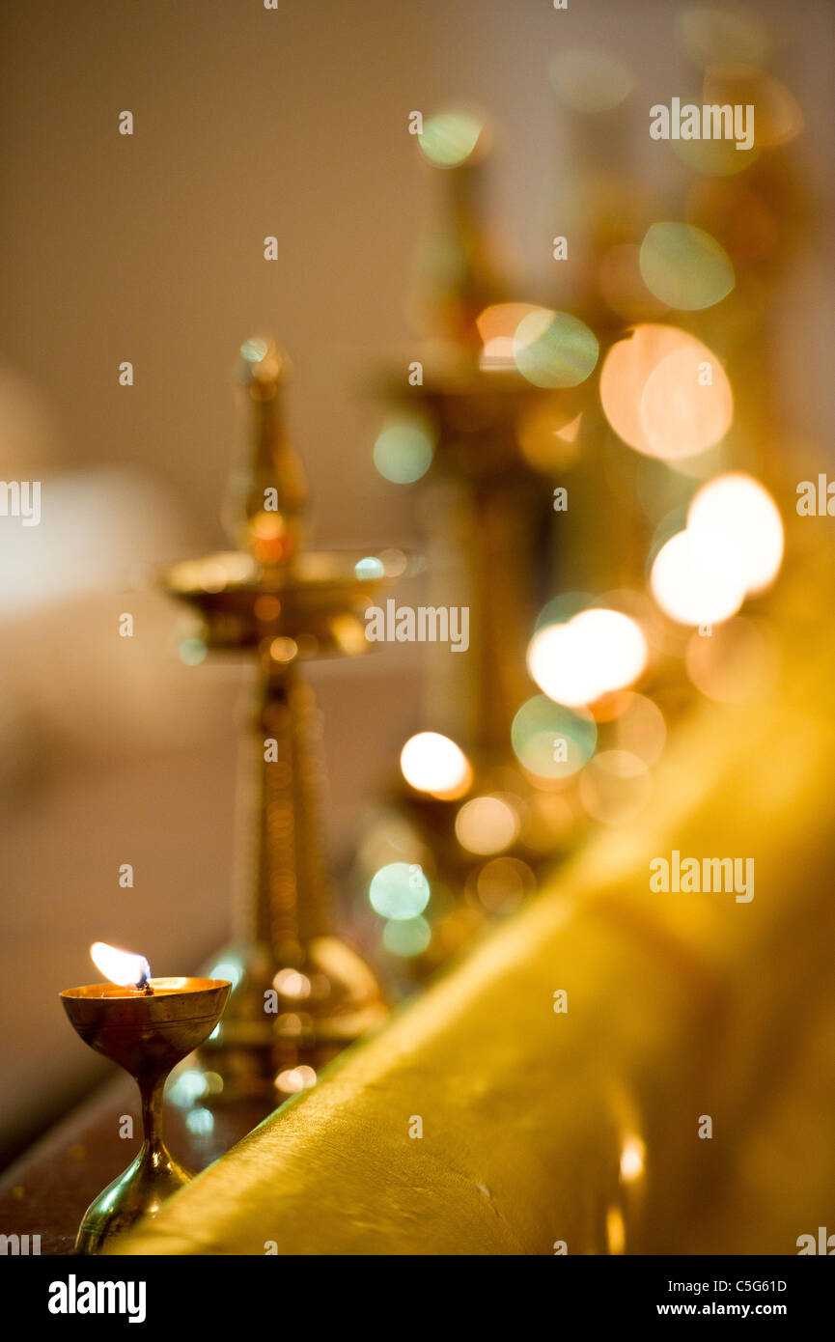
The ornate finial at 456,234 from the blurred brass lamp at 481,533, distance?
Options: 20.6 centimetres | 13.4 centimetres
13.4 centimetres
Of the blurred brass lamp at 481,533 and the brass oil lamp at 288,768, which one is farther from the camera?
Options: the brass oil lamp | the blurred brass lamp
the blurred brass lamp
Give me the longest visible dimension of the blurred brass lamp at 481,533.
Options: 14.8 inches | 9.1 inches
14.8 inches
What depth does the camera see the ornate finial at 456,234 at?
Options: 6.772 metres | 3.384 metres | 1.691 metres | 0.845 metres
0.845 metres
